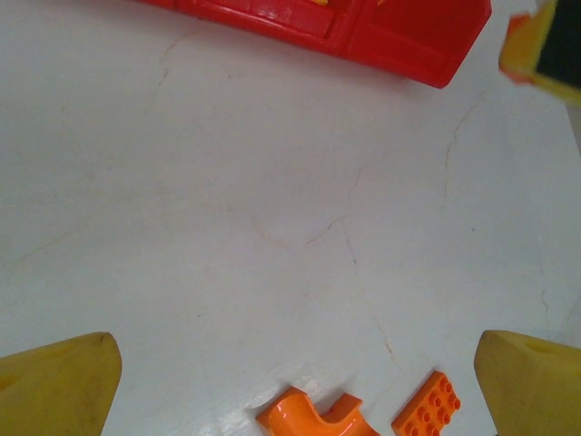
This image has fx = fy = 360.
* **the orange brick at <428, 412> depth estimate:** 27.3 centimeters.
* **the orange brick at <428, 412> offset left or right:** 10.4 centimeters right.
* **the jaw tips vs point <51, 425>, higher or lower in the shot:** Higher.
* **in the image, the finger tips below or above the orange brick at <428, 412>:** Above.
